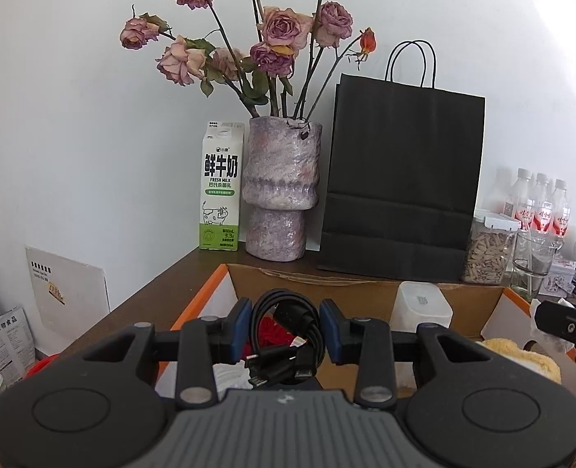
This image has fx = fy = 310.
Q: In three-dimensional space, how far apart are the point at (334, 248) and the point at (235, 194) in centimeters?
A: 19.7
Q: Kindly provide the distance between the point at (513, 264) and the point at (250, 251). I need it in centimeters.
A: 49.3
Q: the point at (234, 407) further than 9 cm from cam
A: No
